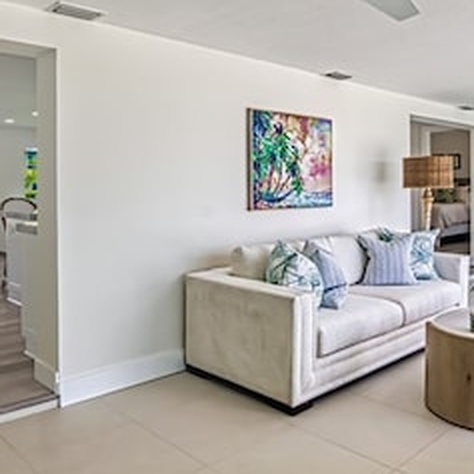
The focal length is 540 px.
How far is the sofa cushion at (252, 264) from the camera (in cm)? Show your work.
Edges: (230, 260), (270, 260)
True size ≈ 28.5 cm
Apparent size = 270 − 230 = 40 px
Distance from the camera = focal length × true size ÷ apparent size = 540 × 28.5 ÷ 40 = 384.8 cm
